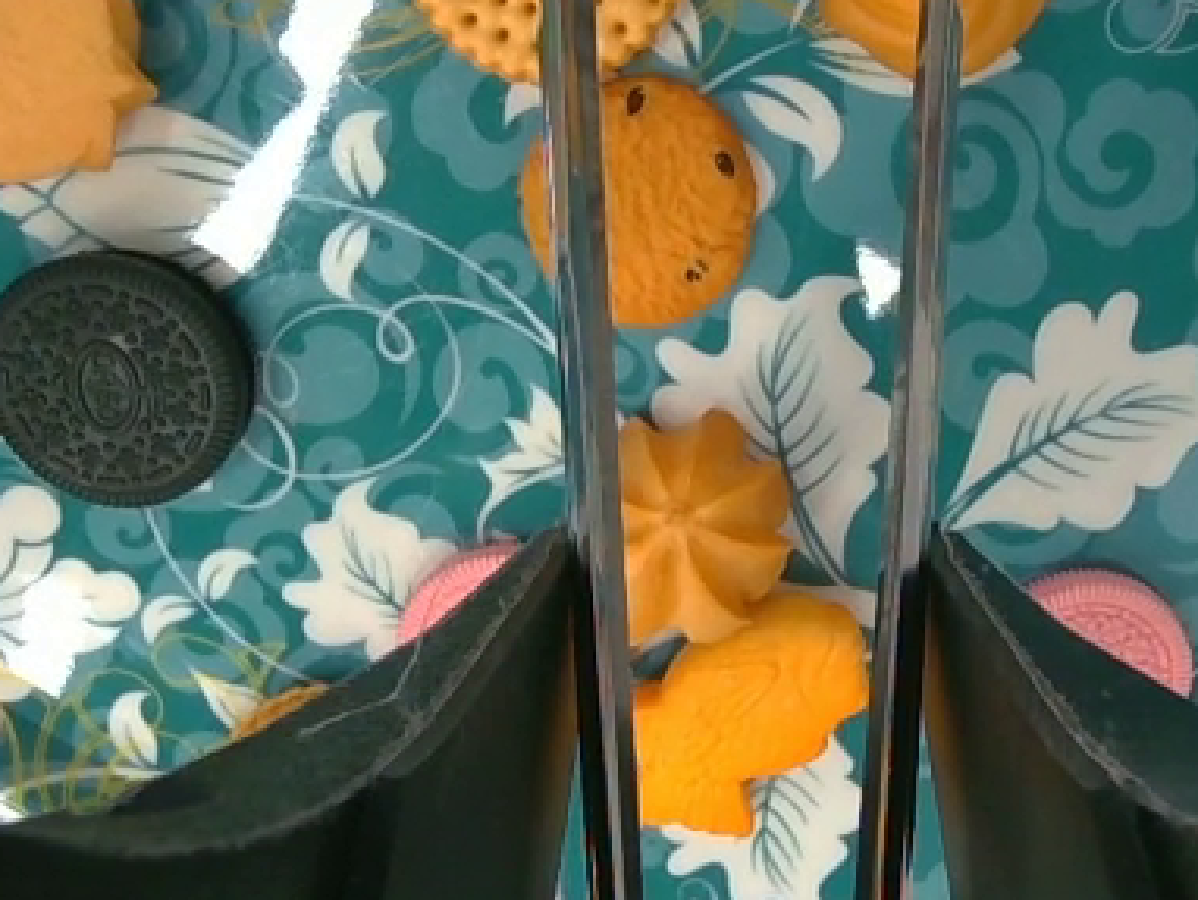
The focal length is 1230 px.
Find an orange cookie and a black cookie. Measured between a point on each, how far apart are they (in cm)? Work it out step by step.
Orange cookie: pixel (4, 42), depth: about 19.2 cm
Black cookie: pixel (111, 355), depth: about 21.0 cm
Gap in the image plane: about 5.0 cm
Depth gap = 21.0 - 19.2 = 1.8 cm
Straight-line distance = sqrt(gap in the image plane^2 + depth gap^2) = sqrt(5.0^2 + 1.8^2) = 5.3 cm
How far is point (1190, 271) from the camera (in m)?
0.23
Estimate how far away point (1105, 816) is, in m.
0.07
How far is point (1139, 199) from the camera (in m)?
0.22
